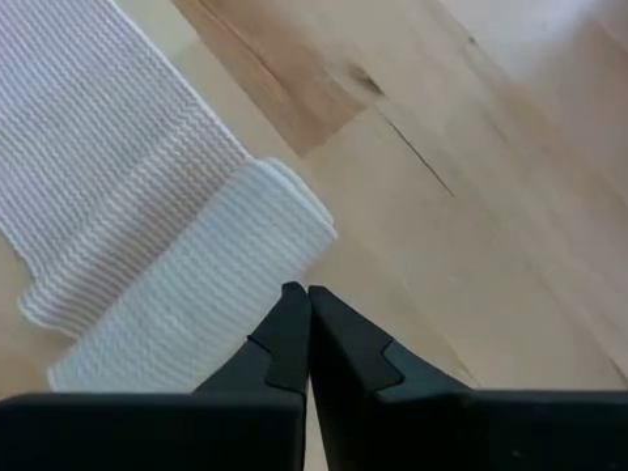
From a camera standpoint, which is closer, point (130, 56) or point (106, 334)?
point (106, 334)

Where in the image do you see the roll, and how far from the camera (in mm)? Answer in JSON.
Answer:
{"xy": [200, 288], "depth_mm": 161}

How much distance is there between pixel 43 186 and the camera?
17.4 centimetres

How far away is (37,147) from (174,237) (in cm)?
7.5

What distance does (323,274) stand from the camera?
0.573ft

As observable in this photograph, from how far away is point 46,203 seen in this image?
173mm

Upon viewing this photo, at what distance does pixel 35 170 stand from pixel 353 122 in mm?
140

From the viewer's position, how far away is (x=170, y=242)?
0.17 metres

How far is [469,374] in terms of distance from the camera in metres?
0.17

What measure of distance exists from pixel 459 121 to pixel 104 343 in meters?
0.17

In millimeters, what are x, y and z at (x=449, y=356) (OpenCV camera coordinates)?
(53, 48, 173)

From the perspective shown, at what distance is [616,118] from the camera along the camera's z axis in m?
0.19

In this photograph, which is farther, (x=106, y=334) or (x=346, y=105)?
(x=346, y=105)

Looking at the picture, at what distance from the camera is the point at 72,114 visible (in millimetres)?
179

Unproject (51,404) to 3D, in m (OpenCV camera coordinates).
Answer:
(-0.021, 0.014, 0.032)

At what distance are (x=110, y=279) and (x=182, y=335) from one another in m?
0.04

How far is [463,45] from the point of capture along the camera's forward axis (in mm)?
189
